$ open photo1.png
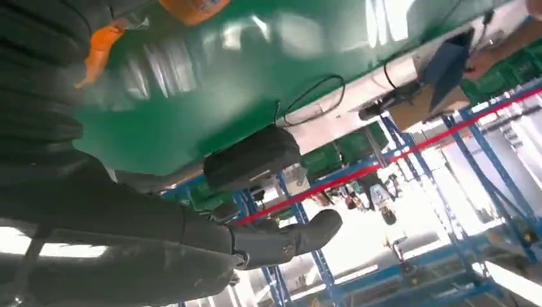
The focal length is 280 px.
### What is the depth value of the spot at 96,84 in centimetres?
36.3 centimeters

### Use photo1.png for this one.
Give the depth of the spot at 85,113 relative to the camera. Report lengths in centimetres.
40.3 centimeters

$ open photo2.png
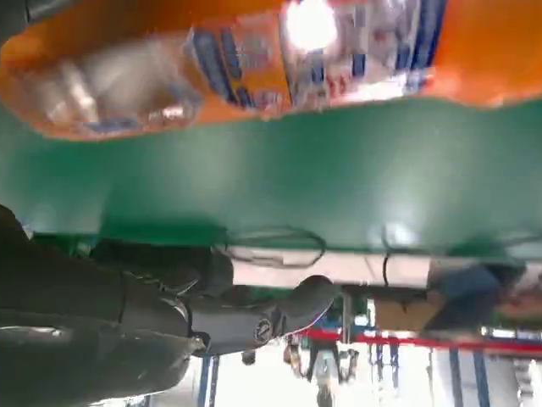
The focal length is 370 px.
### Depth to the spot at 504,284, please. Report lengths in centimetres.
68.6 centimeters

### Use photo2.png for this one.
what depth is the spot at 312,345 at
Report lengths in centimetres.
422.5 centimeters

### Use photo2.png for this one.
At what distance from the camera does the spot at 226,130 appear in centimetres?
31.3 centimeters

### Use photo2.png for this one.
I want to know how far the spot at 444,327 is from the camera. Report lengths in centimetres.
78.6 centimeters

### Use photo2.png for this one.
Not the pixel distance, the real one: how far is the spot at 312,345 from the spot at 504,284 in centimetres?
383.9 centimeters

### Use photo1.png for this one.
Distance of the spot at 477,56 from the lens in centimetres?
87.8 centimeters

